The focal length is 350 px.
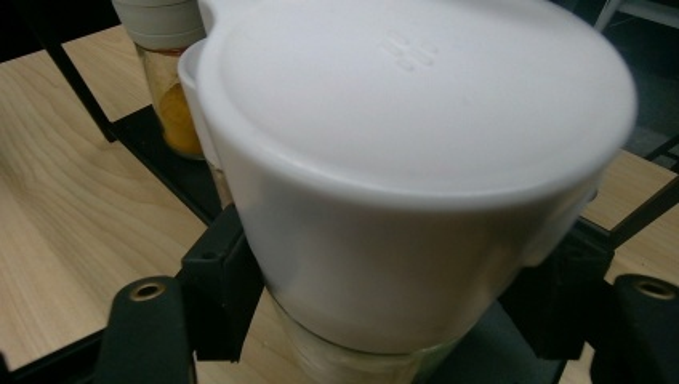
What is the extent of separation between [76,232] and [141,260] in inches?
2.40

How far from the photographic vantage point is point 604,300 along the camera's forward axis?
68 millimetres

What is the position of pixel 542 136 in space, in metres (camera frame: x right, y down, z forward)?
(0.026, -0.007, 0.044)

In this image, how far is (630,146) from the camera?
4.313ft

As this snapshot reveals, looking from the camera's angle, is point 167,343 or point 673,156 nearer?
point 167,343

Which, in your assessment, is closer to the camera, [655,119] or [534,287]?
[534,287]

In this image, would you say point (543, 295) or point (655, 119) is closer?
point (543, 295)

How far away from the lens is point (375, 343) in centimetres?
6.9

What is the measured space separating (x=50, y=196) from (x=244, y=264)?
29.5 centimetres

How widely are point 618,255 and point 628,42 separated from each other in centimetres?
202.5

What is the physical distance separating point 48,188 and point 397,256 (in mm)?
346

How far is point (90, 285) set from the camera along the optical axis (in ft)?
0.775

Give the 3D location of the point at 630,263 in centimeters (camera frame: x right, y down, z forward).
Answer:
(22.5, 5.5, 26.7)

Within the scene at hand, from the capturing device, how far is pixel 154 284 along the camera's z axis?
0.066m

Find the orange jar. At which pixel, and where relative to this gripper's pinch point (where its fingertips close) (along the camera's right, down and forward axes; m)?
(172, 88), offset (-0.123, -0.077, 0.125)

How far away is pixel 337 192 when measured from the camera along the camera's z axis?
0.041 metres

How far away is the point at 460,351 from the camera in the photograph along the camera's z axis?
0.207 meters

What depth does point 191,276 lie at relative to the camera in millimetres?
70
